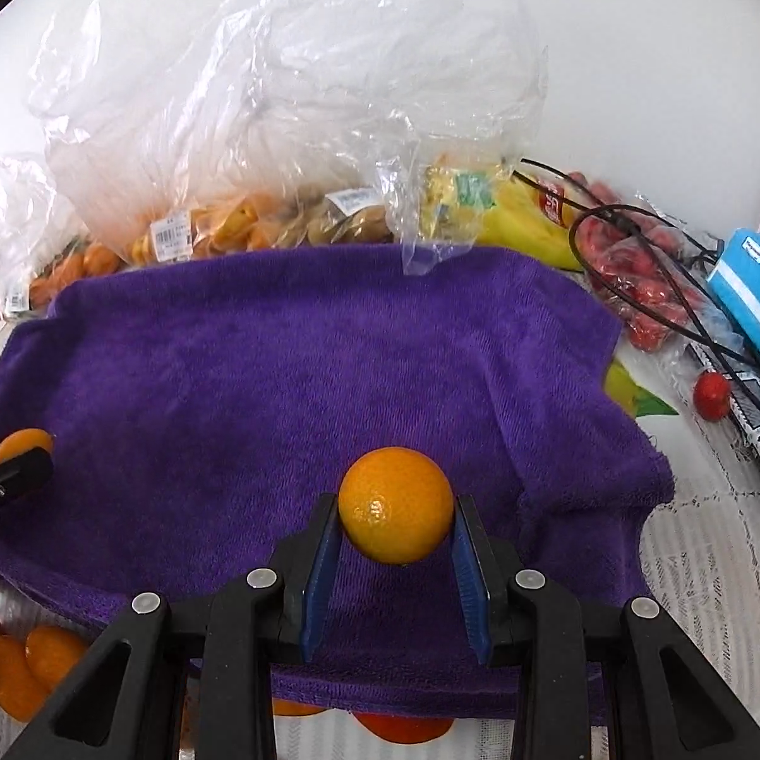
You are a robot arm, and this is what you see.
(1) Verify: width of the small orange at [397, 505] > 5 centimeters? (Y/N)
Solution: N.
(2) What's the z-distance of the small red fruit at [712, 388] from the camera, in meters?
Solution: 0.159 meters.
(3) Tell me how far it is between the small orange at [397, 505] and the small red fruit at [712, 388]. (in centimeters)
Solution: 18.5 centimeters.
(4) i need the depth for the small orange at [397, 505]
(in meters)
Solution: 0.100 meters.
